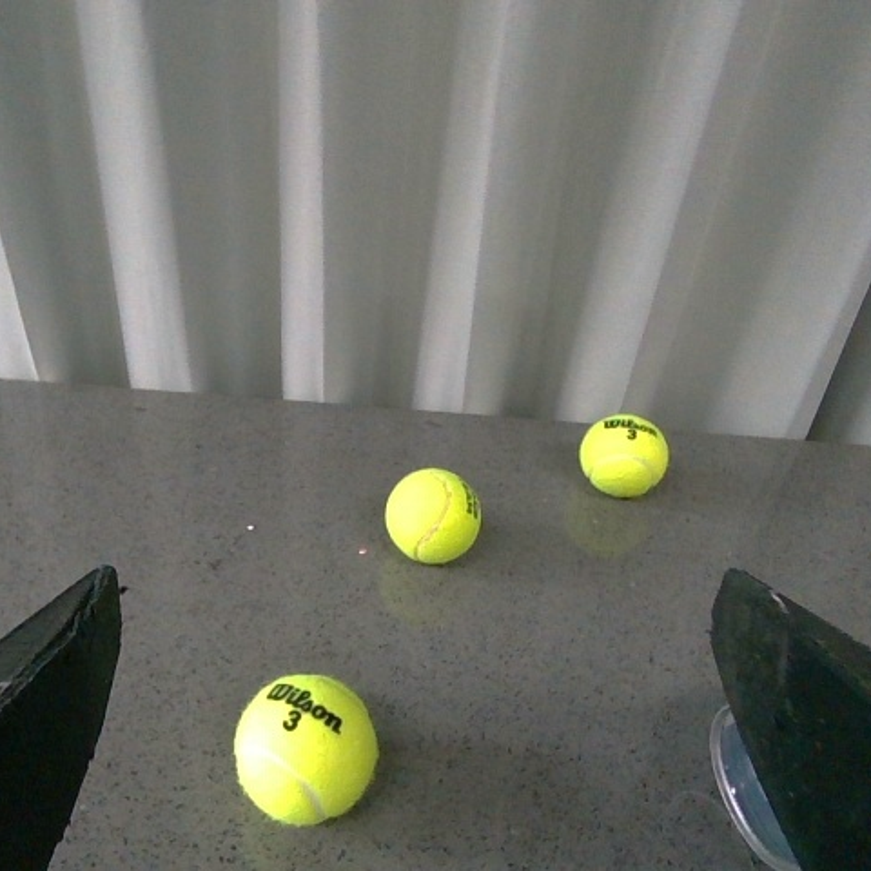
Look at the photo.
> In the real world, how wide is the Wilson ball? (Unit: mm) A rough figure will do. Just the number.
67
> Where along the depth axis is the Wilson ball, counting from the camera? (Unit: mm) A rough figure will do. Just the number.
327
